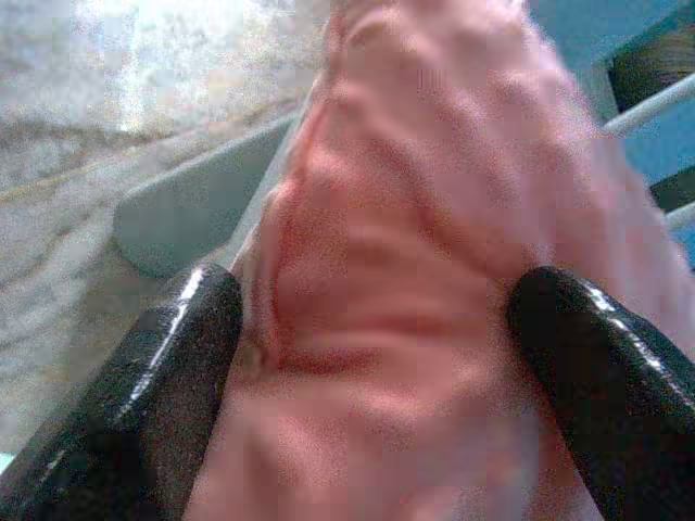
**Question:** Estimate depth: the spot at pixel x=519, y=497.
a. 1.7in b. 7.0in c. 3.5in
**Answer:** c.

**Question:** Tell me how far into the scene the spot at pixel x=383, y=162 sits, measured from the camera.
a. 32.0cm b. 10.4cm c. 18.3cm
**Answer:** b.

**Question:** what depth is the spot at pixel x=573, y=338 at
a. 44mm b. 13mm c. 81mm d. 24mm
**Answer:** c.

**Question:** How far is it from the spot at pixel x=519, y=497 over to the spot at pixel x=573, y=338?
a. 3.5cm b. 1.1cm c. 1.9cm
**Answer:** a.

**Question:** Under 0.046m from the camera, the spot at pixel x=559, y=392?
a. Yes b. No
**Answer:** b.

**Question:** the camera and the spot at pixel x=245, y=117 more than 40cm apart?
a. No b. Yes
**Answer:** b.

